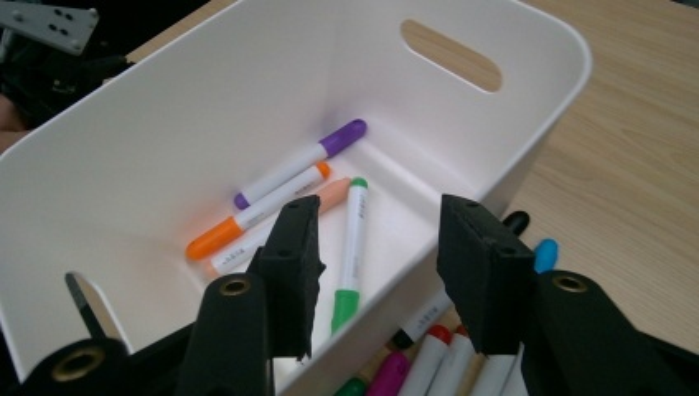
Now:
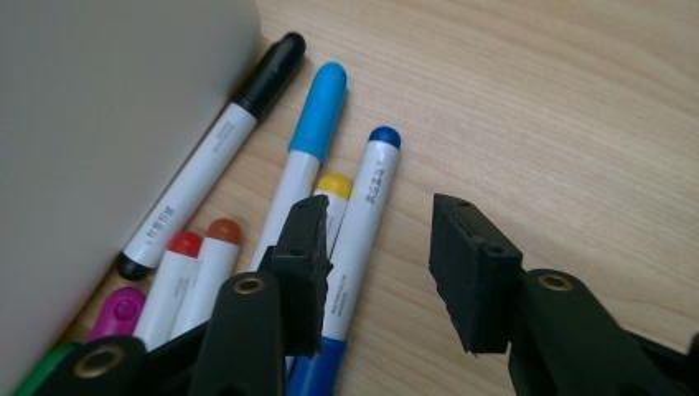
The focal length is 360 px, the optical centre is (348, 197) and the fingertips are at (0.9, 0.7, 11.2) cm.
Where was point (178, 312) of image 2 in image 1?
[434, 379]
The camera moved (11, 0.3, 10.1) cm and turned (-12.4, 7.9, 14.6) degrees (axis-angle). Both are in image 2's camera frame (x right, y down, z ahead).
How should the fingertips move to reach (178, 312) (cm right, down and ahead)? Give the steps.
Same point in image 1: (434, 379)
Lens distortion: small
With the camera's turn undone = (434, 379) rotated by (12.4, -7.9, -14.6) degrees = (408, 268)
Disparity in x = 408 - 178 = 230 px
Pixels from centre = 408 - 348 = 60 px
Depth = (focal length * move right - pixels from centre * move ahead) / disparity = (360 * 11 - 60 * 10.1) / 230 = (3960 - 606) / 230 = 3354 / 230 = 14.6 cm
Right of the camera = (x - centre x) * depth / focal length = (178 - 348) * 14.6 / 360 = -6.9 cm
Down from the camera = (y - centre y) * depth / focal length = (312 - 197) * 14.6 / 360 = 4.7 cm
Offset = (right, down, depth) - fingertips = (-6.9, 4.7, 14.6) - (0.9, 0.7, 11.2) = (-7.8, 4.0, 3.4) cm
Between the fingers? no
